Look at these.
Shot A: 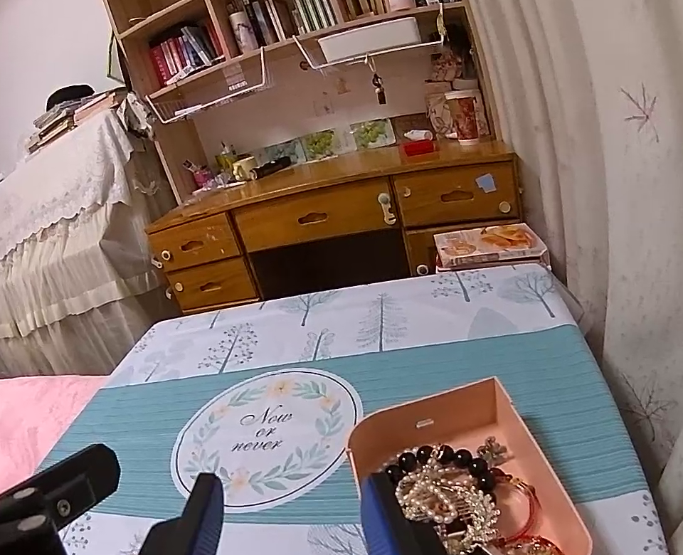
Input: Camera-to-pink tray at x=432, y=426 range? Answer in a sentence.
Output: It's about 0.33 meters away.
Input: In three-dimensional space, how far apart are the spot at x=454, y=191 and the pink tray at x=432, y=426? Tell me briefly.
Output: 0.91 meters or so.
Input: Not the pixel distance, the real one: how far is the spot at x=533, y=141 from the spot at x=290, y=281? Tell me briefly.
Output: 0.87 meters or so.
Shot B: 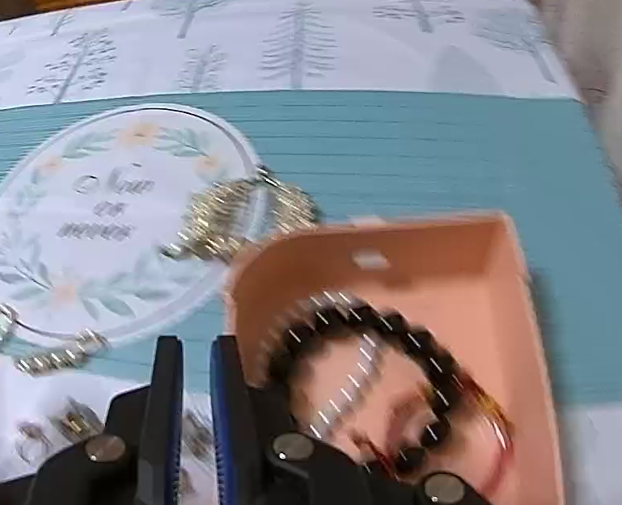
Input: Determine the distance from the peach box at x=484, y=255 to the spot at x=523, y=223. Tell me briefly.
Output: roughly 0.06 meters
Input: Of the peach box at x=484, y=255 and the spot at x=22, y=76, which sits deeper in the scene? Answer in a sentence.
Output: That's the spot at x=22, y=76.
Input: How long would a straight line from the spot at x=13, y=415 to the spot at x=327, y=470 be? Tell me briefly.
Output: 0.22 meters
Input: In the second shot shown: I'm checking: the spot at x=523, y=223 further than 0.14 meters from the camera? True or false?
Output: true
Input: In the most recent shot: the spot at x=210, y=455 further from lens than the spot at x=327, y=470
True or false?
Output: true
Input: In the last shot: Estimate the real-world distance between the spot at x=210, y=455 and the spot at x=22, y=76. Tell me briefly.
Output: Around 0.41 meters, point to point.
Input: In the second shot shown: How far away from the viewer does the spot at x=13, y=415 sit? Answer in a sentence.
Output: The camera is 0.22 meters from the spot at x=13, y=415.
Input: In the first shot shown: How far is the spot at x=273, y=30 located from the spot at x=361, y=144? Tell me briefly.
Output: ~0.55 meters
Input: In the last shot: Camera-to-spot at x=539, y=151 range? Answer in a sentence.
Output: The depth is 0.31 meters.
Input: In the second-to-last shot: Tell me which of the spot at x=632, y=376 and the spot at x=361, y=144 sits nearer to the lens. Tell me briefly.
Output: Should be the spot at x=632, y=376.
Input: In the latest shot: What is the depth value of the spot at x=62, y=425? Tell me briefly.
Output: Close to 0.21 meters.
